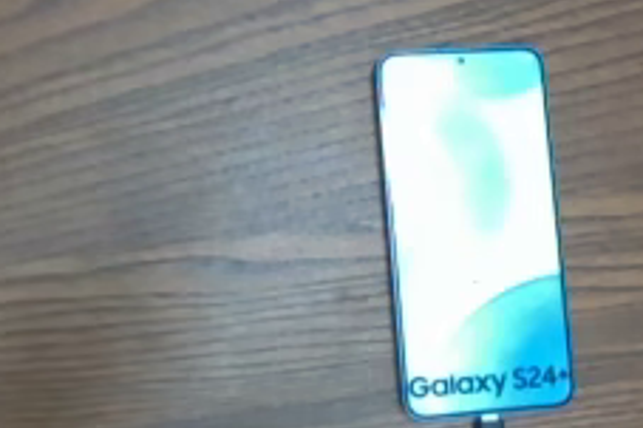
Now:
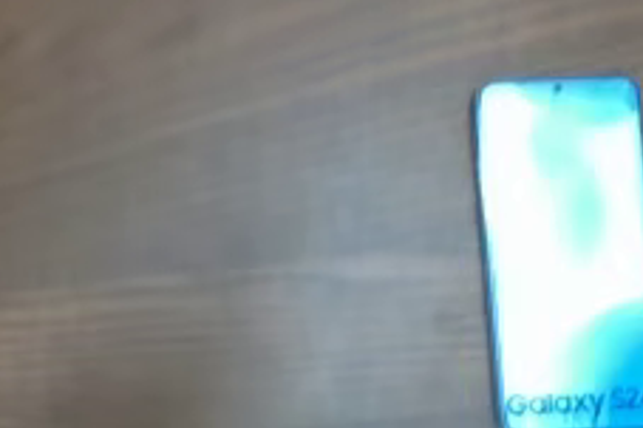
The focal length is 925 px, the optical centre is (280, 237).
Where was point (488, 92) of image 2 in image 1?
[390, 63]
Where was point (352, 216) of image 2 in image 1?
[250, 195]
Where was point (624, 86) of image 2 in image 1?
[528, 58]
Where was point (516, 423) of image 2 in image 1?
[419, 405]
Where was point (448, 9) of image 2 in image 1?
out of view
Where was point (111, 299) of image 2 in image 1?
out of view
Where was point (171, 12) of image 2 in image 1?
out of view
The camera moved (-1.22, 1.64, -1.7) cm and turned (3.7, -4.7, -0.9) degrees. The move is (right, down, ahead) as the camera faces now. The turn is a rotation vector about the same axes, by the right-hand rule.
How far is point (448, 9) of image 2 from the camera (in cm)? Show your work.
Same point in image 1: out of view, so can't triangulate
Estimated depth: about 42.8 cm
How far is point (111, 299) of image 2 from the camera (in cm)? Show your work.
Same point in image 1: out of view, so can't triangulate
Estimated depth: about 40.4 cm
